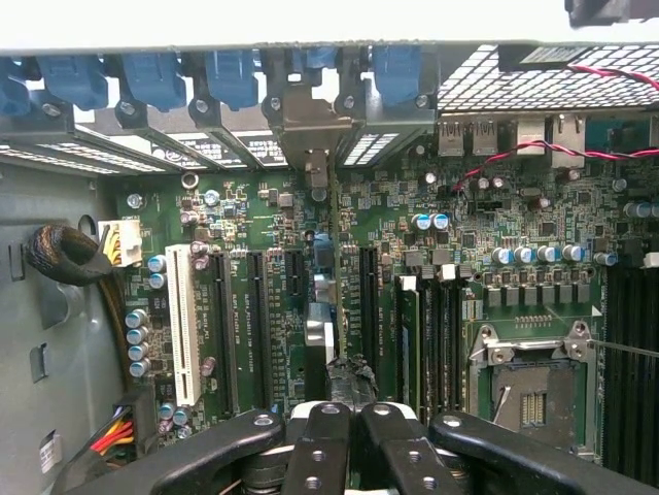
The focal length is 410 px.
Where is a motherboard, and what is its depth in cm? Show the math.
Location: (463, 294)
Edge pixels: (127, 284), (605, 303)
Apparent size = √((605 − 127)² + (303 − 284)²) = 478 px
Actual size ≈ 27.3 cm
Depth = focal length × actual size ÷ apparent size = 410 × 27.3 ÷ 478 = 23.4 cm
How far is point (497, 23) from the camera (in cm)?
7.2
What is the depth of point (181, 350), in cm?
21.7
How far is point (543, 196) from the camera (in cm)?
22.7
